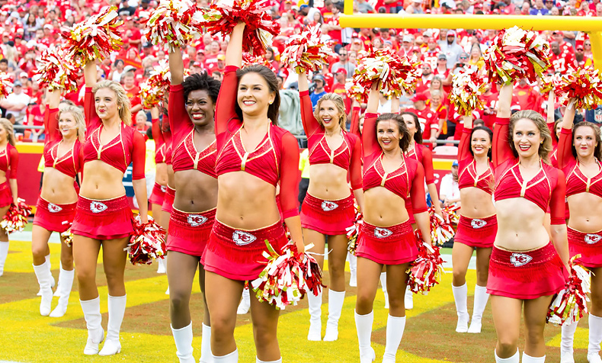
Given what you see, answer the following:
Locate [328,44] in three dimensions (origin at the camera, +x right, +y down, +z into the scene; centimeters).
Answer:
(25, -121, 677)

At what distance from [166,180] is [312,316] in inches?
118

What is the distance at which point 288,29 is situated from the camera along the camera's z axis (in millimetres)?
17687

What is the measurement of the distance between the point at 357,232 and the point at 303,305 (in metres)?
2.16

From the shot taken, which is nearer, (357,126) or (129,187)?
(357,126)

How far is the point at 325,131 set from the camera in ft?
23.2

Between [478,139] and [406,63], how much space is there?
4.34 feet

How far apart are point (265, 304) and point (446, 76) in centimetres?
1137

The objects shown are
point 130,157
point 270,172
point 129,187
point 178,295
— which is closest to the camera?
point 270,172

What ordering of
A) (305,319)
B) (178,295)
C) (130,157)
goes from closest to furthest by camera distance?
(178,295)
(130,157)
(305,319)

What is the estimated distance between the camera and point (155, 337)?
6.75 meters

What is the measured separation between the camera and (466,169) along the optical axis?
24.3 feet

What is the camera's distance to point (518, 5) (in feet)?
45.7

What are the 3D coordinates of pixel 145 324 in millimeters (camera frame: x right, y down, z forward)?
(-1485, 1361, 7275)

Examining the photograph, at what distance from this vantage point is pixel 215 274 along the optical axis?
422 centimetres

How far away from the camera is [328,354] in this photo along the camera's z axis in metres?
6.30

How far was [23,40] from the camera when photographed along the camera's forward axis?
20995 mm

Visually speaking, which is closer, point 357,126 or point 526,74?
point 526,74

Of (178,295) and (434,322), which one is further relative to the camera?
(434,322)

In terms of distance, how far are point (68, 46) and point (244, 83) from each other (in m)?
2.48

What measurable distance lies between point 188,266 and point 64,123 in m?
3.08

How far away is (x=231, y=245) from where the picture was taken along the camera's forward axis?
4220 mm

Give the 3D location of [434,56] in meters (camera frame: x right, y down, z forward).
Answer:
(2.71, -2.52, 15.51)
